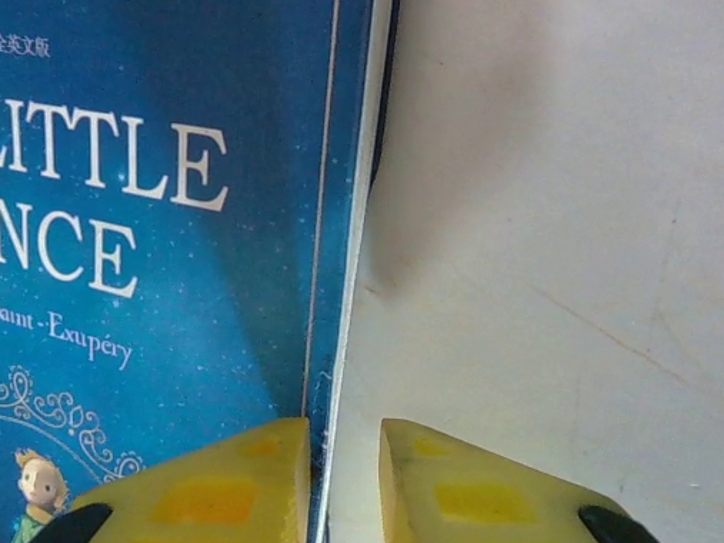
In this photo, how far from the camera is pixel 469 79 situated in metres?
0.085

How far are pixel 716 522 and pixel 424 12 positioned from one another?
9.2 centimetres

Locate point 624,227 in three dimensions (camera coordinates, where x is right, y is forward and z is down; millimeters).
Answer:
(39, 84, -7)

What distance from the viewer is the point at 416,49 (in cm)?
8.6

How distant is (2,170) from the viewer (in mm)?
101

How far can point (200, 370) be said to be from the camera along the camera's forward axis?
0.098 meters

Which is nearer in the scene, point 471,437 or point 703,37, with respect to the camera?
point 703,37

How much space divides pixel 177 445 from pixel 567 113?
0.288ft

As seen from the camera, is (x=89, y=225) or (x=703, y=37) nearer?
(x=703, y=37)

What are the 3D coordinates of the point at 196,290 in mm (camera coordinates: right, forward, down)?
(-28, 94, 3)

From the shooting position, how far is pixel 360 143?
0.081m

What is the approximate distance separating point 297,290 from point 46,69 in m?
0.058

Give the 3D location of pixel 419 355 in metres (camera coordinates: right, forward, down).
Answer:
(0.010, 0.099, 0.014)

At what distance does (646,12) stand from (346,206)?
0.162ft

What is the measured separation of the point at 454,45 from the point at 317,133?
25 mm

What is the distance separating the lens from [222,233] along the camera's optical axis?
0.090 meters

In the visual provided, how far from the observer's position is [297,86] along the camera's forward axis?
0.262 feet

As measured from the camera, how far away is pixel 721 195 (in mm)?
80

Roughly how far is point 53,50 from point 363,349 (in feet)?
0.243

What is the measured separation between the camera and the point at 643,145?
81mm
